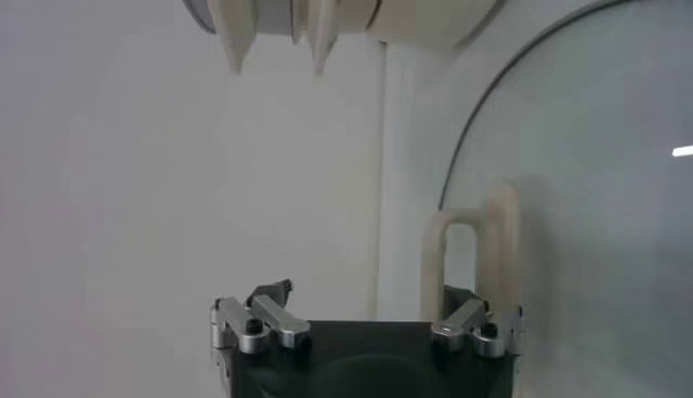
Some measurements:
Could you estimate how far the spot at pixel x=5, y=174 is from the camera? The camera is 48.8 cm from the spot at pixel x=5, y=174.
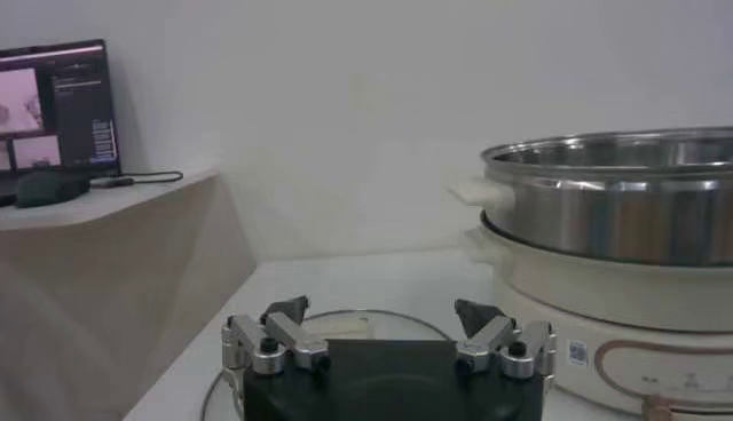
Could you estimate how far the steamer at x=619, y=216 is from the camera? The camera is 27.8 cm from the steamer at x=619, y=216.
